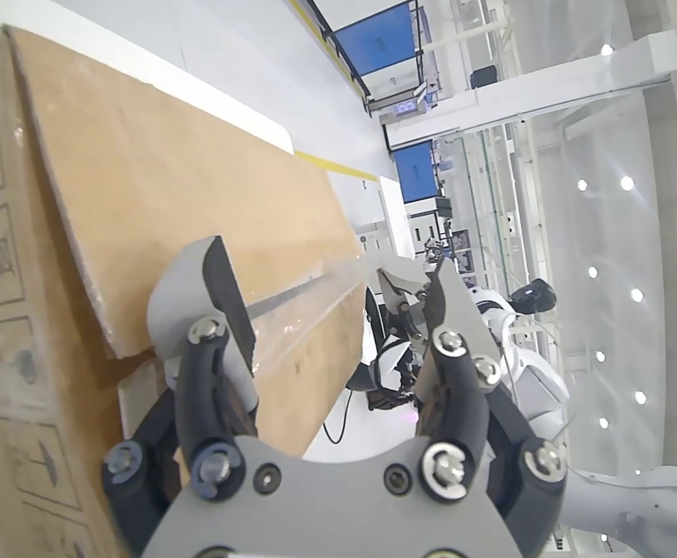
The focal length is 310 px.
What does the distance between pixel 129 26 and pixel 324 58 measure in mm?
2738

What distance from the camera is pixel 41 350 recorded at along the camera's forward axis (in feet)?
0.319

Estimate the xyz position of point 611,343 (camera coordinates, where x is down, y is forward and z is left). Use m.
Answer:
(1.217, 5.688, -5.099)

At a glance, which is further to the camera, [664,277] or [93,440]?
[664,277]

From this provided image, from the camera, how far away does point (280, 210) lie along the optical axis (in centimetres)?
23.5

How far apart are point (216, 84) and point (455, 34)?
205.36 inches

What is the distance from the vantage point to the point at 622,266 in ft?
17.220

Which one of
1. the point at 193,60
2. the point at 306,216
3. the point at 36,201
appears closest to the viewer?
the point at 36,201

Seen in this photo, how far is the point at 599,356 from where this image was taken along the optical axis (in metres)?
5.846

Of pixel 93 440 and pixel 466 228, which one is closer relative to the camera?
pixel 93 440

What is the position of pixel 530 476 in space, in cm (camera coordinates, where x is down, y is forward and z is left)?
(4.3, 6.8, -4.2)

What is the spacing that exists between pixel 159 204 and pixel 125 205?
0.65 inches

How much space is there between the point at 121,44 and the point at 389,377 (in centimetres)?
280.8

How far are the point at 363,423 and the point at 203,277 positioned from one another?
2838 mm

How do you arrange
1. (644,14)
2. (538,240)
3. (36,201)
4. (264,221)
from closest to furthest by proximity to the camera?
(36,201) → (264,221) → (644,14) → (538,240)

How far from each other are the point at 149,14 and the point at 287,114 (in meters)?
1.192

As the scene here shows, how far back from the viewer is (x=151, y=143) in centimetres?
13.4

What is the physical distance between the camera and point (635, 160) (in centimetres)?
467.7

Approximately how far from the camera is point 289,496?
0.058 m

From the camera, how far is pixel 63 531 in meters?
0.111

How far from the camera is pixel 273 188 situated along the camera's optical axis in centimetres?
23.5

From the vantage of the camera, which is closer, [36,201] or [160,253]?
[36,201]

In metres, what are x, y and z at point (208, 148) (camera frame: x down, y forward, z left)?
(-0.075, 0.172, 0.075)
